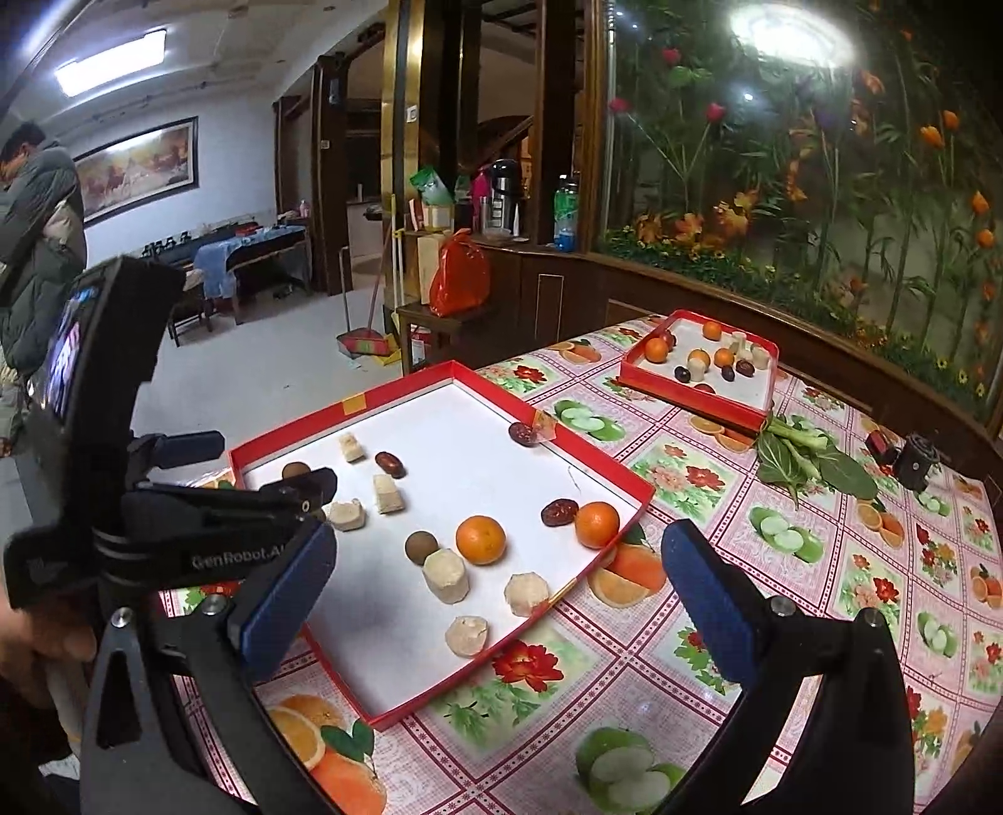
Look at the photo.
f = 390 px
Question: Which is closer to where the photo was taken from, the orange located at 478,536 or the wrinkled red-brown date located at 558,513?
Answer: The orange.

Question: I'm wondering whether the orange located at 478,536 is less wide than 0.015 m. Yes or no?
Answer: No.

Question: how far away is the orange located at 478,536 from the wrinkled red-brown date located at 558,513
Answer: 69 mm.

